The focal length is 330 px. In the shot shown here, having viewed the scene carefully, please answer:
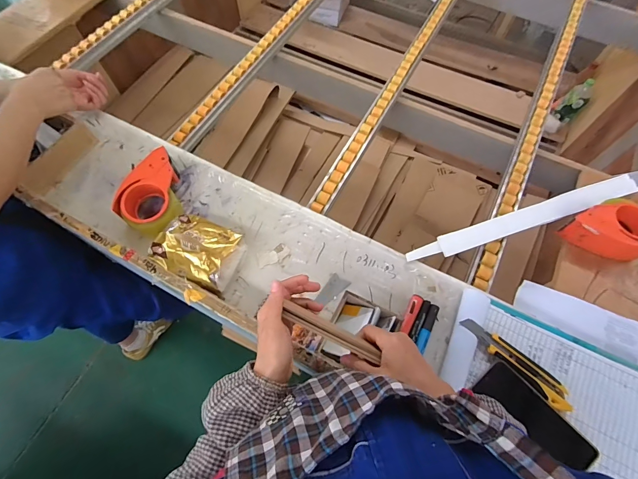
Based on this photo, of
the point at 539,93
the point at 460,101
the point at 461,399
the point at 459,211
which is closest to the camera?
the point at 461,399

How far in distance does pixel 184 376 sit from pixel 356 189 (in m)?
1.039

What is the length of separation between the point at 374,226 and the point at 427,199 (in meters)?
0.241

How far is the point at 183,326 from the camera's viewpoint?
1.436 m

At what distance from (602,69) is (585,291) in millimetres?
1301

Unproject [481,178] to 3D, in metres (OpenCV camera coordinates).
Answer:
(0.675, -0.252, 1.377)

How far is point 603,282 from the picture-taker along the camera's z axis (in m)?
0.627

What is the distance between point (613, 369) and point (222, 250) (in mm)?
637

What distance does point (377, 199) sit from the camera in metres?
1.324

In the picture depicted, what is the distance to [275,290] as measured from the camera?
1.271ft

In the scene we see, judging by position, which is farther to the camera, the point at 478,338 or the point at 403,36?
the point at 403,36

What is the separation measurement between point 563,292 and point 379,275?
356 mm

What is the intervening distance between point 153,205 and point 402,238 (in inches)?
33.55

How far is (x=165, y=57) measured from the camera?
5.138ft

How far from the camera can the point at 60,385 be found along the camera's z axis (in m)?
1.344

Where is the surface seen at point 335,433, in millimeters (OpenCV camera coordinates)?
(13, 155, 267)

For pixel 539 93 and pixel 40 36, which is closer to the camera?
pixel 539 93

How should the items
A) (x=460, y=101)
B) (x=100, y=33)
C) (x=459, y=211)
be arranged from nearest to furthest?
(x=100, y=33)
(x=459, y=211)
(x=460, y=101)

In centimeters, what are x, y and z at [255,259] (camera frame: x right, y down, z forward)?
(-11.7, 3.6, 60.5)

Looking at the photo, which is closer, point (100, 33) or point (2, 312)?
point (2, 312)

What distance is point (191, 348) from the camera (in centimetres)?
140.6

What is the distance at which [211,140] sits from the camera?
4.507 ft

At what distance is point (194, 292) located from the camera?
1.674ft
